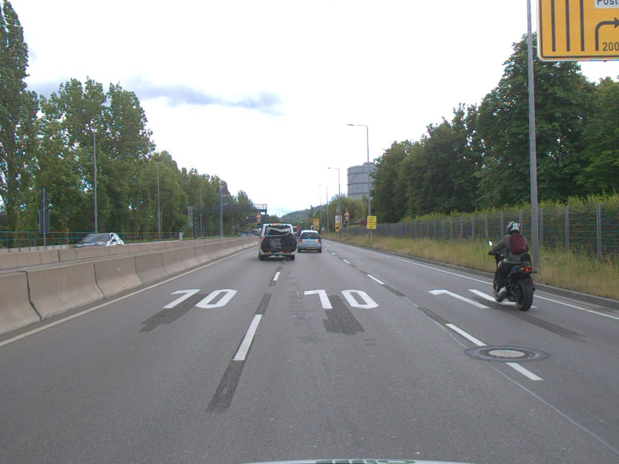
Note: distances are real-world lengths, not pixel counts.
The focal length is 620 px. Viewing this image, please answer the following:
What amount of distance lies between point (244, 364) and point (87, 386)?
1.72 m

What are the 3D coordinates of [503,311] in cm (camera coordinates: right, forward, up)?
(377, 1201, -147)

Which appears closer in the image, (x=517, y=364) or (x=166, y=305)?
(x=517, y=364)

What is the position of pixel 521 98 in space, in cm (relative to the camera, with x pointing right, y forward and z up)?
(1405, 4092, 845)

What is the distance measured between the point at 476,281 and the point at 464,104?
176 ft

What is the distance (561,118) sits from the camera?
1577 inches

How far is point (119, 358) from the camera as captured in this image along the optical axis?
300 inches

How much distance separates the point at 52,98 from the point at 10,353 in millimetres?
77940

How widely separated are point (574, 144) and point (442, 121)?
31.7 m

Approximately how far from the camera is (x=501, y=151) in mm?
44391

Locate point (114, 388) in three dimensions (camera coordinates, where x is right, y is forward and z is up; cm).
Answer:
(-190, 620, -146)

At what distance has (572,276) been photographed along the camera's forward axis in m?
15.9

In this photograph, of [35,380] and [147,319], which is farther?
[147,319]

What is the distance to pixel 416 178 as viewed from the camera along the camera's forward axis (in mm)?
71945

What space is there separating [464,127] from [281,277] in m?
55.6

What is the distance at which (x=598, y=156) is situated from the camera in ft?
121

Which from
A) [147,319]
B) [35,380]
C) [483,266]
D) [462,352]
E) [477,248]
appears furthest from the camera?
[477,248]

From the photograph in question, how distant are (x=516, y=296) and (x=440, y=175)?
5455cm

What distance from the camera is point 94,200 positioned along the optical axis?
3147 inches

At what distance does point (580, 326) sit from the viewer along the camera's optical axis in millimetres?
9879

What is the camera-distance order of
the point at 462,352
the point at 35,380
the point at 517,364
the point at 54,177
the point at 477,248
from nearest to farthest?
the point at 35,380 → the point at 517,364 → the point at 462,352 → the point at 477,248 → the point at 54,177

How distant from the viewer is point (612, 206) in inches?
795

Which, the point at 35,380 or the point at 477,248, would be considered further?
the point at 477,248
